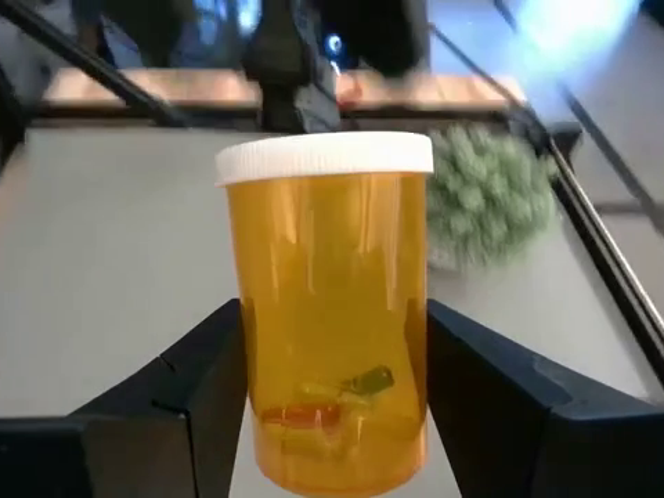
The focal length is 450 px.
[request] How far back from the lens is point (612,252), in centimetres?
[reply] around 53.5 cm
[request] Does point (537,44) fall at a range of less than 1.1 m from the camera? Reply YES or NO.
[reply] NO
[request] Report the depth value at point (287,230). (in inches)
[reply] around 3.1 in
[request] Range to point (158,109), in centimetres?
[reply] around 58.1 cm
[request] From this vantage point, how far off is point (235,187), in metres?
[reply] around 0.085 m
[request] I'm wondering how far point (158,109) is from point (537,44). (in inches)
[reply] around 105.3 in
